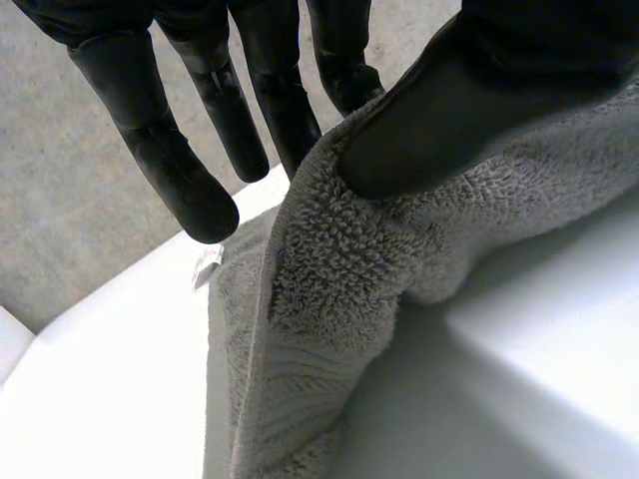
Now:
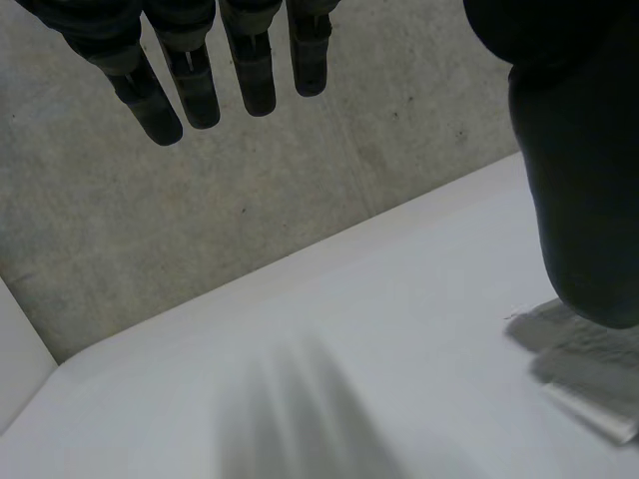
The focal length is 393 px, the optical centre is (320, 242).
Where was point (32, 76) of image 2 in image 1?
out of view
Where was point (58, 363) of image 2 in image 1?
[35, 334]
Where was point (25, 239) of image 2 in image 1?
out of view
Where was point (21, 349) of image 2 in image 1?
out of view
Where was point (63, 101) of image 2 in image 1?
out of view
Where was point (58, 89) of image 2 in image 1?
out of view
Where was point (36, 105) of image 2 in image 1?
out of view
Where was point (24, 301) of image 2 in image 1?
out of view
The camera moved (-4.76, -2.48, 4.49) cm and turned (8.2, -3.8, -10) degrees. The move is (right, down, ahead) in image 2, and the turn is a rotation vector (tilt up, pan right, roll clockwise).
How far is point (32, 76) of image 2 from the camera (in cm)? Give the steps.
In image 1: out of view, so can't triangulate
Estimated depth ≈ 53.5 cm
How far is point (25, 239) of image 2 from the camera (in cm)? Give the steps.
In image 1: out of view, so can't triangulate
Estimated depth ≈ 56.4 cm
